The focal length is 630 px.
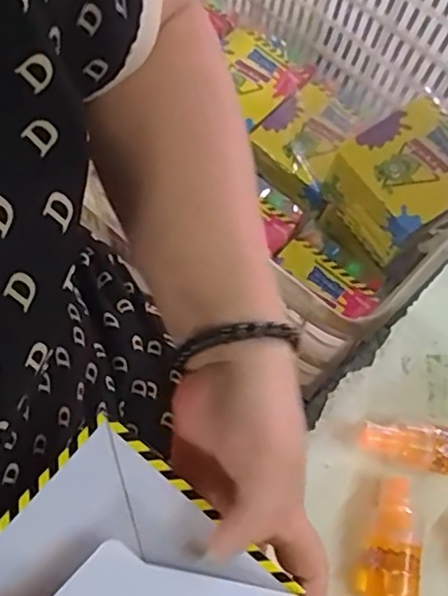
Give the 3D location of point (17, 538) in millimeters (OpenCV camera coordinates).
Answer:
(-101, 118, 287)

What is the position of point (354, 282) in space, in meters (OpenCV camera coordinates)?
(0.154, -0.014, 0.771)

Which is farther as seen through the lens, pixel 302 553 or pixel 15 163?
pixel 302 553

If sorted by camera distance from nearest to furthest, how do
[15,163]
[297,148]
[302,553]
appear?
[15,163] < [302,553] < [297,148]

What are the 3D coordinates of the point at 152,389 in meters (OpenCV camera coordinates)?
(-0.055, 0.072, 0.473)

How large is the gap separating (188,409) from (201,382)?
1.6 cm

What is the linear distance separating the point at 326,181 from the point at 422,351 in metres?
0.387

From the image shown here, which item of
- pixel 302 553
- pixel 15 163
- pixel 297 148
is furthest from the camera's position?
pixel 297 148

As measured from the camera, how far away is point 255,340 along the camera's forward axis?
0.298 meters

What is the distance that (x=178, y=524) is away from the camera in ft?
0.952

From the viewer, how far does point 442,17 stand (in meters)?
0.765

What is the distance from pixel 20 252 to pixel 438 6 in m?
0.687

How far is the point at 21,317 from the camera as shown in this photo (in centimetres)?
23.6

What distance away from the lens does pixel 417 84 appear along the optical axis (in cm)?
83.5

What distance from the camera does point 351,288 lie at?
77.3cm

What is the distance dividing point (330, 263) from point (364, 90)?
10.76 inches

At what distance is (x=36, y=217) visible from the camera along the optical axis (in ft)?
0.774

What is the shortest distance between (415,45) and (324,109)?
12.8cm

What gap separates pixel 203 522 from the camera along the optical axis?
0.290 m

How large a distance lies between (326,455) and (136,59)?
0.266 meters

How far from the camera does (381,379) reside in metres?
0.445

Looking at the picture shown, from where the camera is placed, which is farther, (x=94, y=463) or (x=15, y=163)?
(x=94, y=463)
